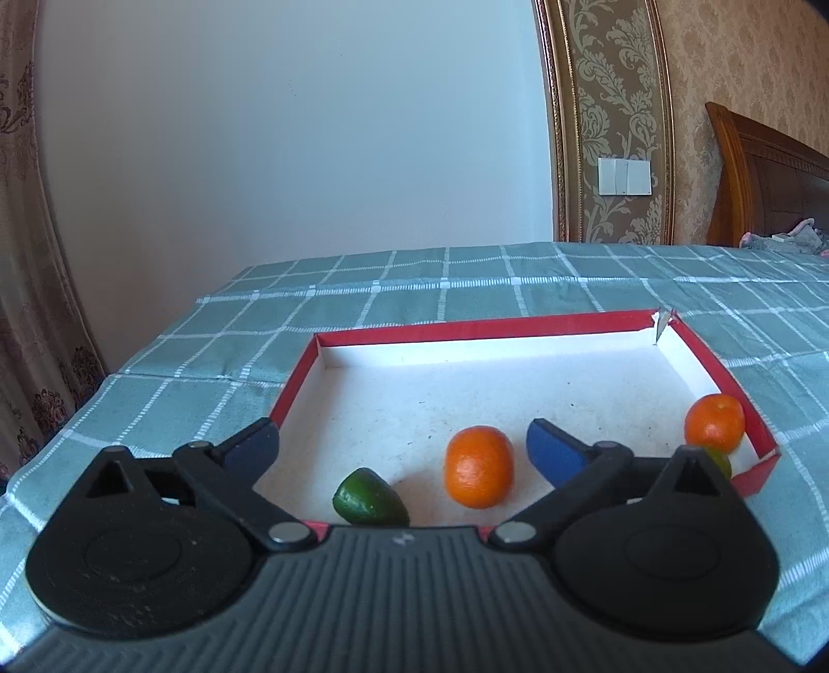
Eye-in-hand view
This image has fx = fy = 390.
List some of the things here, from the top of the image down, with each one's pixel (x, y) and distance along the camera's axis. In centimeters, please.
white light switch: [606, 178]; 76.5 cm
white light switch: [639, 182]; 77.7 cm
red white box: [389, 401]; 28.3 cm
orange fruit: [716, 421]; 17.2 cm
orange fruit: [479, 466]; 17.7 cm
dark green fruit: [363, 498]; 16.8 cm

